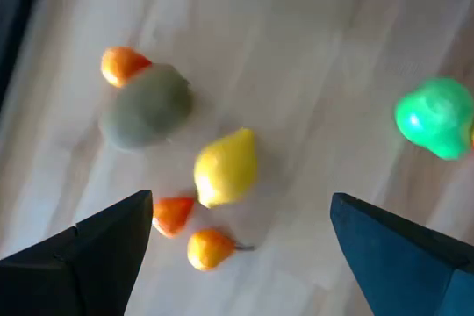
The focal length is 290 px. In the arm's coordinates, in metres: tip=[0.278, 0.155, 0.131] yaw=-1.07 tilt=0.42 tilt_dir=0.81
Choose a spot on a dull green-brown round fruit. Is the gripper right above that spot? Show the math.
Dull green-brown round fruit: at (146, 118)
Going straight down, the gripper lands at: (250, 191)
Gap right in the picture ≈ -0.068 m
Gap up in the picture ≈ 0.051 m
Picture right, in the arm's axes = (cos(yaw), sin(yaw)) = (cos(-1.07), sin(-1.07)) = (0.480, -0.877)
Picture up, in the arm's axes = (-sin(yaw), cos(yaw)) = (0.877, 0.480)
Move = gap right * picture right + gap up * picture up = -0.068 * (0.480, -0.877) + 0.051 * (0.877, 0.480) = (0.012, 0.084) m
New position = tip + move = (0.278, 0.155) + (0.012, 0.084) = (0.290, 0.239) m
Length of the move = sqrt(0.012^2 + 0.084^2) = 0.085 m
Lined up (within 0.02 m)? 0.085 >= 0.02, so no
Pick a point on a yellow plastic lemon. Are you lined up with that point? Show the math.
Yellow plastic lemon: at (226, 166)
Going straight down, the gripper lands at: (250, 191)
Gap right in the picture ≈ -0.015 m
Gap up in the picture ≈ 0.020 m
Picture right, in the arm's axes = (cos(yaw), sin(yaw)) = (cos(-1.07), sin(-1.07)) = (0.480, -0.877)
Picture up, in the arm's axes = (-sin(yaw), cos(yaw)) = (0.877, 0.480)
Move = gap right * picture right + gap up * picture up = -0.015 * (0.480, -0.877) + 0.020 * (0.877, 0.480) = (0.010, 0.023) m
New position = tip + move = (0.278, 0.155) + (0.010, 0.023) = (0.288, 0.178) m
Length of the move = sqrt(0.010^2 + 0.023^2) = 0.025 m
Lined up (within 0.02 m)? 0.025 >= 0.02, so no
